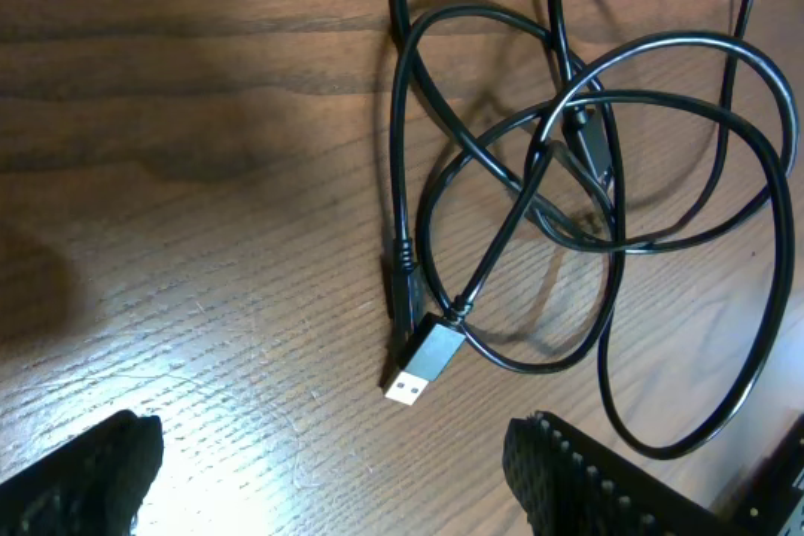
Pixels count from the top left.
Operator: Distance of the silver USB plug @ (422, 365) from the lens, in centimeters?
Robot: Somewhere near 16.6 centimeters.
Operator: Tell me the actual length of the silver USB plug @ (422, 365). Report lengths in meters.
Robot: My estimate is 0.033 meters.
